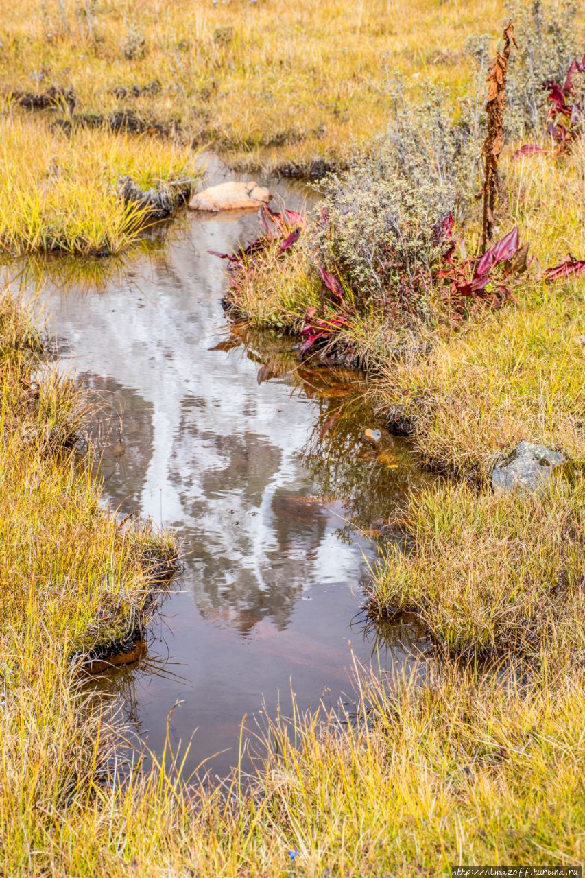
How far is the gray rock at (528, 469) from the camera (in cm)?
381.8
